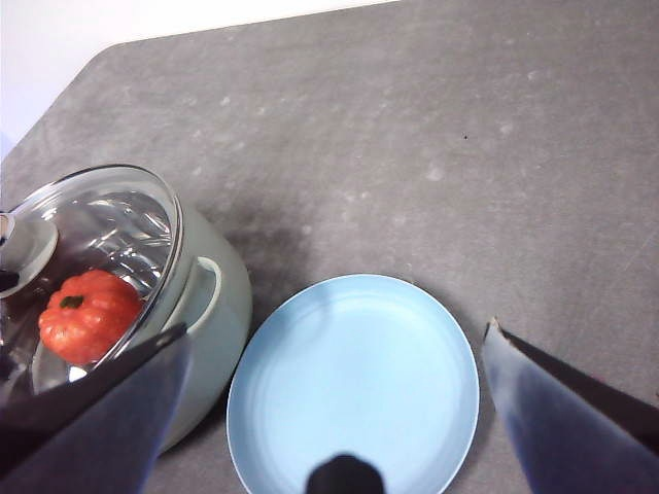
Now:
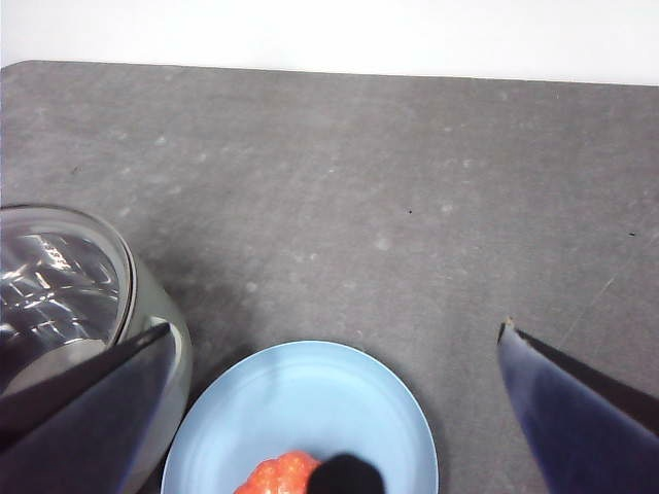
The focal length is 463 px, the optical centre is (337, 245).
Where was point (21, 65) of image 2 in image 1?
[109, 50]
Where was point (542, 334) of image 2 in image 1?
[607, 254]
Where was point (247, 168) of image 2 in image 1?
[302, 115]
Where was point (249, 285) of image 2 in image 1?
[305, 228]
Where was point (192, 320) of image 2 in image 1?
[254, 263]
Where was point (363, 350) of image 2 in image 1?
[412, 282]
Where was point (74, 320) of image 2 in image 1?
[153, 269]
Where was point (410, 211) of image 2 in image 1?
[465, 136]
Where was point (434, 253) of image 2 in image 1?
[489, 178]
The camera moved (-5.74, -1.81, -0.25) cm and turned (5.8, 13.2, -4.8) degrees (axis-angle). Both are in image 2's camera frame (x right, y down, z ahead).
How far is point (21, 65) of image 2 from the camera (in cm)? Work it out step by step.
In image 1: (109, 50)
Lens distortion: small
With the camera's turn undone = (109, 50) rotated by (-5.8, -13.2, 4.8) degrees = (-11, 54)
Parallax in x = -11 - 21 = -32 px
Pixels from centre = -11 - 337 = -348 px
Depth = (focal length * move right - pixels from centre * move ahead) / parallax = (463 * (-5.74) - (-348) * (-0.25)) / (-32) = (-2657.62 - 87) / (-32) = -2744.62 / (-32) = 85.8 cm
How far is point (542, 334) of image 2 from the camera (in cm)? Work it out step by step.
In image 1: (607, 254)
Lens distortion: small
With the camera's turn undone = (607, 254) rotated by (-5.8, -13.2, 4.8) degrees = (477, 315)
Parallax in x = 477 - 542 = -65 px
Pixels from centre = 477 - 337 = 140 px
Depth = (focal length * move right - pixels from centre * move ahead) / parallax = (463 * (-5.74) - 140 * (-0.25)) / (-65) = (-2657.62 - (-35)) / (-65) = -2622.62 / (-65) = 40.3 cm
